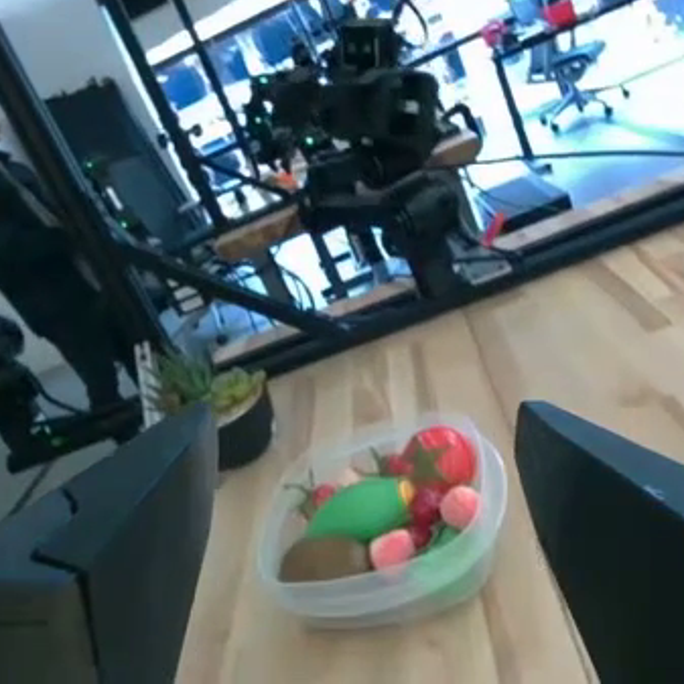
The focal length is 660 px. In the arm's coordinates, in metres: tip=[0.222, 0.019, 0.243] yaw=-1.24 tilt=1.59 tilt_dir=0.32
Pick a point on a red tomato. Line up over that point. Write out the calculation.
Red tomato: at (441, 457)
Where the gripper would land: below the image
Error right in the image ≈ -0.011 m
Error up in the image ≈ 0.305 m
Image right, in the arm's axes = (cos(yaw), sin(yaw)) = (cos(-1.24), sin(-1.24)) = (0.325, -0.946)
Image up, in the arm's axes = (-sin(yaw), cos(yaw)) = (0.946, 0.325)
Move = error right × image right + error up × image up = -0.011 × (0.325, -0.946) + 0.305 × (0.946, 0.325) = (0.285, 0.110) m
Target = tip + move = (0.222, 0.019) + (0.285, 0.110) = (0.507, 0.129) m
Distance to move = √(0.285² + 0.110²) = 0.305 m
Already lined up (within 0.02 m)? 0.305 ≥ 0.02, so no
